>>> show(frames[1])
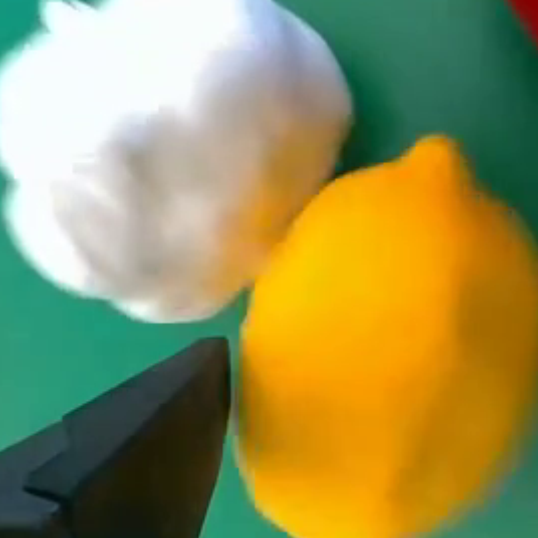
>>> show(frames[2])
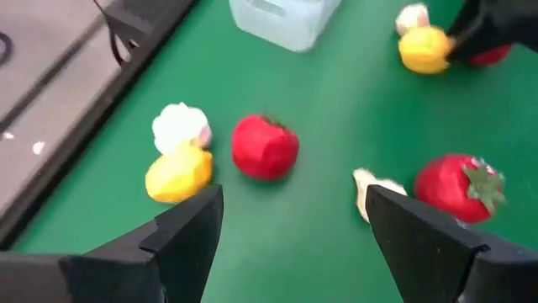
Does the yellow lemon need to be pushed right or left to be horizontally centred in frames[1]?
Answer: Left
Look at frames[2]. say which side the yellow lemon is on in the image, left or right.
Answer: Left
